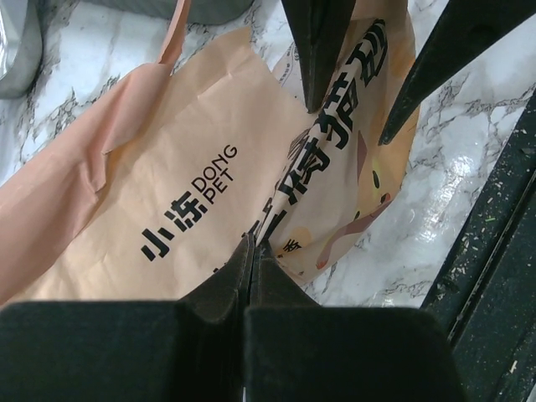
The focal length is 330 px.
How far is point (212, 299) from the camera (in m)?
0.081
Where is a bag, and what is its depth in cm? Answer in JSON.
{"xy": [142, 198], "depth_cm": 14.6}
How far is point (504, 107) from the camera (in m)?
0.287
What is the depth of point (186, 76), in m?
0.162
